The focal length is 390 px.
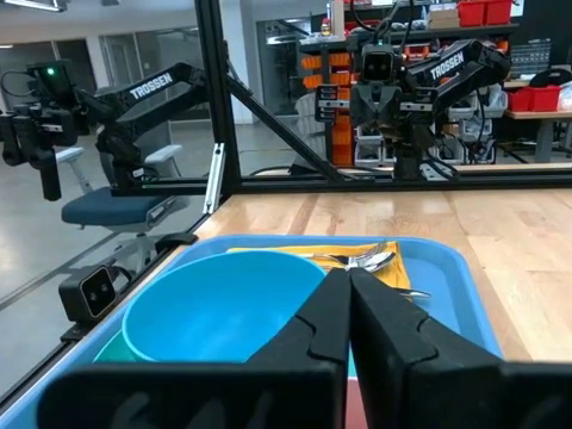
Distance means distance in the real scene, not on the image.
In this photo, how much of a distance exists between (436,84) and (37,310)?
2159 millimetres

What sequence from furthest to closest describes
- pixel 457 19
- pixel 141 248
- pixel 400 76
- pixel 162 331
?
pixel 141 248 > pixel 457 19 > pixel 400 76 > pixel 162 331

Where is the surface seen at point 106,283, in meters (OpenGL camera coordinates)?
(-0.196, -0.076, -0.433)

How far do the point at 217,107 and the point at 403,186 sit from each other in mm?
387

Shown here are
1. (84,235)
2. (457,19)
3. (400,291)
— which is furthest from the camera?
(84,235)

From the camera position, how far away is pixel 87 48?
16.260 feet

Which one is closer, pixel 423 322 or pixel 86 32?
pixel 423 322

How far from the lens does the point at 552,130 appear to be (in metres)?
2.20

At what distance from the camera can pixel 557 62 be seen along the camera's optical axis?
396.2 cm

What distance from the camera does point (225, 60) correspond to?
0.72 meters

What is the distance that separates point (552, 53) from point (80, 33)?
5.54 m

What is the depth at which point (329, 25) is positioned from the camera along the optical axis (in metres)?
2.69

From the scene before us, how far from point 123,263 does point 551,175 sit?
2.28 metres

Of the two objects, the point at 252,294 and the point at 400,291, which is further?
the point at 400,291

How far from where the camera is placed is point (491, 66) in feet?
2.43

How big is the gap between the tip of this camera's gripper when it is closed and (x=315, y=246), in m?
0.40

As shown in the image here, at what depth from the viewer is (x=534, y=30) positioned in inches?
155.79

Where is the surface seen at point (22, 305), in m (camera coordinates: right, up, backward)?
(-1.390, -0.482, -2.091)

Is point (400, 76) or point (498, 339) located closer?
point (498, 339)

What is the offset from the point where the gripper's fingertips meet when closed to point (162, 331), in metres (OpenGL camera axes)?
(-0.114, -0.074, -0.199)

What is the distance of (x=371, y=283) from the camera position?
0.296ft

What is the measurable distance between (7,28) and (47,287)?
14.049ft

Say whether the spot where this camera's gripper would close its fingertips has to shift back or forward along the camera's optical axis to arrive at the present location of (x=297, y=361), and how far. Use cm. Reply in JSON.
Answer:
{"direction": "back", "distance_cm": 5.2}

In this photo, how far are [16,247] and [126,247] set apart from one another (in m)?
1.08

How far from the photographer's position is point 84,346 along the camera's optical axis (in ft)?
1.13

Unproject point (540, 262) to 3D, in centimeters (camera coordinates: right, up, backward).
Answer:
(30.4, -5.8, -43.8)

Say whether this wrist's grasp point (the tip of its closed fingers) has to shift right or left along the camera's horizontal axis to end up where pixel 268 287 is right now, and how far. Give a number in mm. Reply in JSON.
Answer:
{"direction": "left", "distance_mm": 31}
